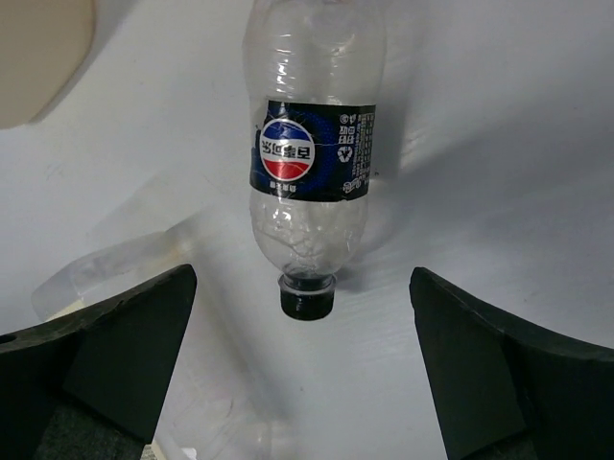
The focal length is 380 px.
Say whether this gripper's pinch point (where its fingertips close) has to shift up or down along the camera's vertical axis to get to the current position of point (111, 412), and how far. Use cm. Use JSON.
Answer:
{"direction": "down", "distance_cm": 2.6}

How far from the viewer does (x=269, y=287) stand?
0.25m

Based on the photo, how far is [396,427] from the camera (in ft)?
0.77

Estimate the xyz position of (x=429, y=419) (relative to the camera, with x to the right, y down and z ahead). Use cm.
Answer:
(6.7, 11.4, 22.1)

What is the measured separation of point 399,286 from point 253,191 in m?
0.10

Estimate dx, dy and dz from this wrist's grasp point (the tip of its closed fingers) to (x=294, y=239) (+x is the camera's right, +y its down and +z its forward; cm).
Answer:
(-0.4, -1.4, 2.5)

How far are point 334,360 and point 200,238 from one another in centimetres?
12.5

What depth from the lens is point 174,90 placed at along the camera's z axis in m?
0.24

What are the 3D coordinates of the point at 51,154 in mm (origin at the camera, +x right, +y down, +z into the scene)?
(-232, -64, 326)

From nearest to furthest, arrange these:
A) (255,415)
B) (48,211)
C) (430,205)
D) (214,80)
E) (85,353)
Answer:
1. (85,353)
2. (430,205)
3. (214,80)
4. (255,415)
5. (48,211)

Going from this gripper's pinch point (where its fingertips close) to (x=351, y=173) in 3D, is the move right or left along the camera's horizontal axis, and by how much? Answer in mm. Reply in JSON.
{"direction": "right", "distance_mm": 22}

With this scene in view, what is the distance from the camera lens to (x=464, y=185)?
179mm

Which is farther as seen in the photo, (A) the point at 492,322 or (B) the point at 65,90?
(B) the point at 65,90

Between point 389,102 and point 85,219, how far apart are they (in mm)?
282

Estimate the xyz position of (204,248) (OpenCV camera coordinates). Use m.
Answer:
(-0.079, 0.015, 0.269)

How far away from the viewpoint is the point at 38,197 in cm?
35.3

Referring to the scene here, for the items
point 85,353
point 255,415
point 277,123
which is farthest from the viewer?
point 255,415

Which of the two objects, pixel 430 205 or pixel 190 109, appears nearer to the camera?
pixel 430 205

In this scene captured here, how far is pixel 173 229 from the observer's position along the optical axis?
27.9 cm

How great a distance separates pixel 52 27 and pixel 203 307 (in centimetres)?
21.4

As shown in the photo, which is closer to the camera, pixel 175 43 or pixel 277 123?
pixel 277 123

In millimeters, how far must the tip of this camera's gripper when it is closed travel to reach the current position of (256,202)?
47

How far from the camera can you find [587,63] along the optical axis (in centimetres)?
14.7

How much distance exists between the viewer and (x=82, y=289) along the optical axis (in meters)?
0.22

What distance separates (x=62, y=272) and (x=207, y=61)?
15.8cm

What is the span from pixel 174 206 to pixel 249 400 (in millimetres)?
158

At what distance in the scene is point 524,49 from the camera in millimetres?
155
